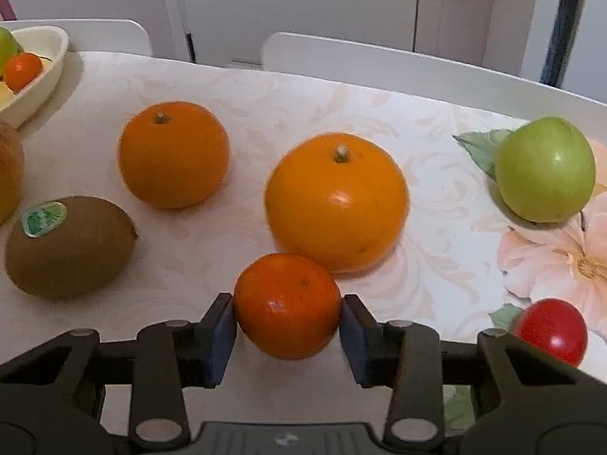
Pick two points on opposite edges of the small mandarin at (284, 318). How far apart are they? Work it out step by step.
True size ≈ 3.4 cm
Endpoints: (279, 359), (292, 254)
Size in the image = √((292 − 279)² + (359 − 254)²) = 106 px
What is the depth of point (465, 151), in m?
0.23
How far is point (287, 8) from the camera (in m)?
1.18
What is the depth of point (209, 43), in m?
1.39
